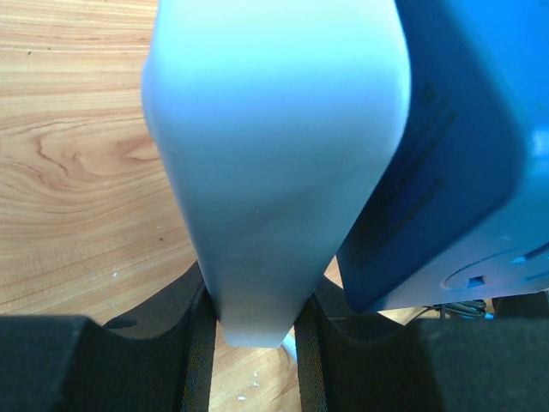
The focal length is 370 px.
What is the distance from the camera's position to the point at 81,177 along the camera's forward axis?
0.19m

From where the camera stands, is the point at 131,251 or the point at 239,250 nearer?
the point at 239,250

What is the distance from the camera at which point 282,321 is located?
12.2 cm

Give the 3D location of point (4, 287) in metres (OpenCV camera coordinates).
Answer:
(-0.116, 0.035, 0.153)

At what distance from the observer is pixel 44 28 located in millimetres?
210

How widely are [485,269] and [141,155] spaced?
191 mm

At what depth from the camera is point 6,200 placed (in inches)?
6.54

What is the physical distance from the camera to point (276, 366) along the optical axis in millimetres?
210

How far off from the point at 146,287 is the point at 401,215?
6.19 inches

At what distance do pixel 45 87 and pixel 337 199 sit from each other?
20.7 cm

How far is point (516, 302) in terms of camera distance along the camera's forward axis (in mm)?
314

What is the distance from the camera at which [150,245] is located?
19.6 cm

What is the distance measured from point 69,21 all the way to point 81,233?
0.14 meters

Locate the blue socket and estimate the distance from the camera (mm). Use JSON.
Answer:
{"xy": [490, 146], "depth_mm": 44}

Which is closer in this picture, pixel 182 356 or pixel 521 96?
pixel 521 96

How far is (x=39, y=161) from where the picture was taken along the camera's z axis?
0.594 ft

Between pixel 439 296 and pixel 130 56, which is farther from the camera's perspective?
pixel 130 56

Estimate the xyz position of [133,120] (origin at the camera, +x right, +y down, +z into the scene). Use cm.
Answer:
(-8.5, -5.1, 22.0)
